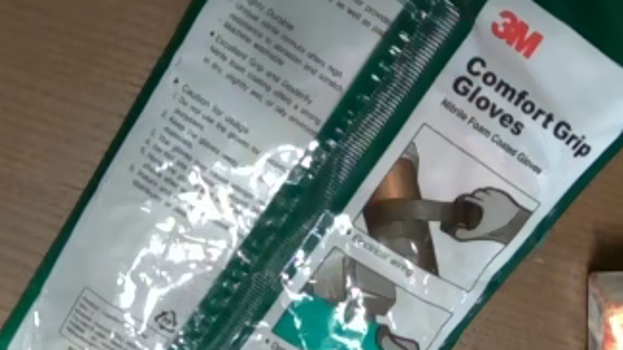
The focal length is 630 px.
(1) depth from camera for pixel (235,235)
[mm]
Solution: 201 mm.
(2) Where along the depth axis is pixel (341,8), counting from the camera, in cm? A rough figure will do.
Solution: 18 cm.
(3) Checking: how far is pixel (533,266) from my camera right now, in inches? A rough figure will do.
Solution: 9 in.
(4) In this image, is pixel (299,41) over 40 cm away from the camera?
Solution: No.
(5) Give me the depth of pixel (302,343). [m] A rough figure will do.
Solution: 0.21 m.
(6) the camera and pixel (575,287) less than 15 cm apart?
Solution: No.
